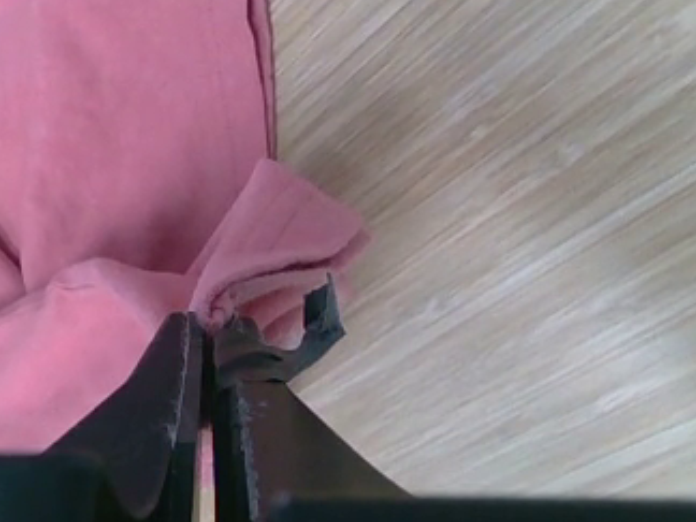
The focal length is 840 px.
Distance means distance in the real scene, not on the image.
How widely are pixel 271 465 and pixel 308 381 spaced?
0.232m

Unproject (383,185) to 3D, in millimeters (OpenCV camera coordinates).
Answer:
(11, -25, 280)

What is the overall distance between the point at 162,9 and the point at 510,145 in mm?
130

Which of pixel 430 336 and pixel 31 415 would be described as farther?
pixel 31 415

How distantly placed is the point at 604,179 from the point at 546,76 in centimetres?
3.4

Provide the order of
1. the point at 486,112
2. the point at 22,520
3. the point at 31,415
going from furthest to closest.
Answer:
the point at 31,415 → the point at 486,112 → the point at 22,520

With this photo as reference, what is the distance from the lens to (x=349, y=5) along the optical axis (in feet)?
0.880

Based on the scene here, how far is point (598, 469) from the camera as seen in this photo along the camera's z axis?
27.6 centimetres

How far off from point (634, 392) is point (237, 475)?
0.684 feet

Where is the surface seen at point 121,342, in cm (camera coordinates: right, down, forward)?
(-8.3, 3.0, 30.0)

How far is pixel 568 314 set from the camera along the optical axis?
26.7cm

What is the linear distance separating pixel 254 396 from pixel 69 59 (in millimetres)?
235

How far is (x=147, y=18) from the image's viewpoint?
29.4 centimetres

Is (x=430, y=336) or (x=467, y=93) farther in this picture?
(x=430, y=336)

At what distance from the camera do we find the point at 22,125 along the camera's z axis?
31.4 cm

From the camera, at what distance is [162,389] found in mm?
102

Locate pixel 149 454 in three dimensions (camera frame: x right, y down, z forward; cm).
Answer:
(-2.0, 1.9, 8.2)

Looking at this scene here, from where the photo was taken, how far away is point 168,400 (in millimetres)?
98

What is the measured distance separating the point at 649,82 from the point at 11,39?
8.86 inches

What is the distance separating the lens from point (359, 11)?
267mm

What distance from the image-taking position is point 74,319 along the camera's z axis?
29.9 cm

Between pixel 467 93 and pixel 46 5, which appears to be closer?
pixel 467 93

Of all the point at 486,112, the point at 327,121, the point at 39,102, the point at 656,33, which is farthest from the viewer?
the point at 39,102
